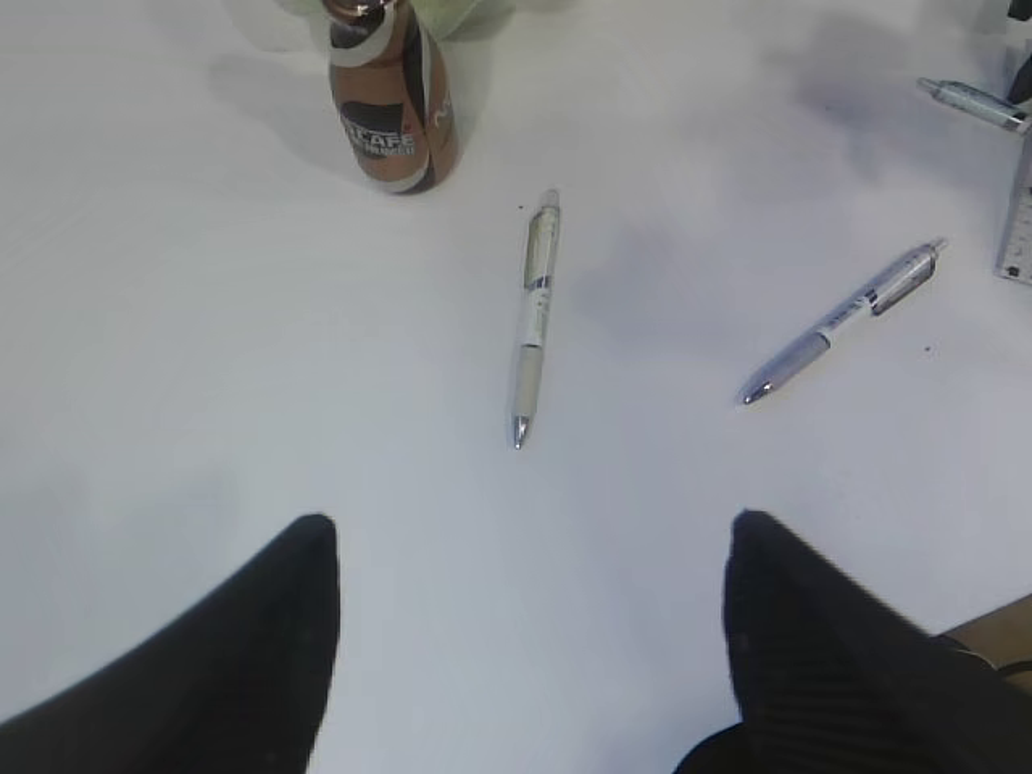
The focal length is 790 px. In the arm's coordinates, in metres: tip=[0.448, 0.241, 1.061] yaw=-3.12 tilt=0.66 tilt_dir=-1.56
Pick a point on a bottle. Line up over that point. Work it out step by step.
Bottle: at (389, 79)
Spot straight below the gripper: (517, 589)
Gap right in the image ≈ -0.060 m
Gap up in the image ≈ 0.218 m
Image right, in the arm's axes = (cos(yaw), sin(yaw)) = (cos(-3.12), sin(-3.12)) = (-1.000, -0.022)
Image up, in the arm's axes = (-sin(yaw), cos(yaw)) = (0.022, -1.000)
Move = gap right * image right + gap up * image up = -0.060 * (-1.000, -0.022) + 0.218 * (0.022, -1.000) = (0.065, -0.217) m
New position = tip + move = (0.448, 0.241) + (0.065, -0.217) = (0.513, 0.024) m
Distance to move = sqrt(0.065^2 + (-0.217)^2) = 0.227 m
Lined up before moving (within 0.02 m)? 0.227 >= 0.02, so no
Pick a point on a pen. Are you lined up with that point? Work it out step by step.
Pen: at (908, 273)
Spot straight below the gripper: (517, 589)
Gap right in the image ≈ 0.208 m
Gap up in the image ≈ 0.165 m
Image right, in the arm's axes = (cos(yaw), sin(yaw)) = (cos(-3.12), sin(-3.12)) = (-1.000, -0.022)
Image up, in the arm's axes = (-sin(yaw), cos(yaw)) = (0.022, -1.000)
Move = gap right * image right + gap up * image up = 0.208 * (-1.000, -0.022) + 0.165 * (0.022, -1.000) = (-0.204, -0.170) m
New position = tip + move = (0.448, 0.241) + (-0.204, -0.170) = (0.244, 0.071) m
Distance to move = sqrt((-0.204)^2 + (-0.170)^2) = 0.266 m
Lined up (within 0.02 m)? 0.266 >= 0.02, so no
